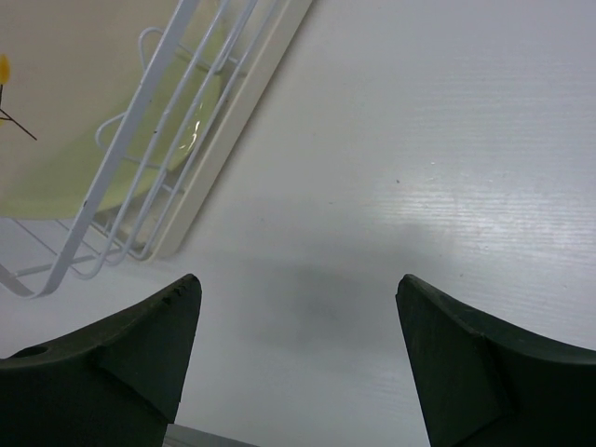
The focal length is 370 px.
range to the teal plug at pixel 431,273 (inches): not in the image
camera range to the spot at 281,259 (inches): 12.1
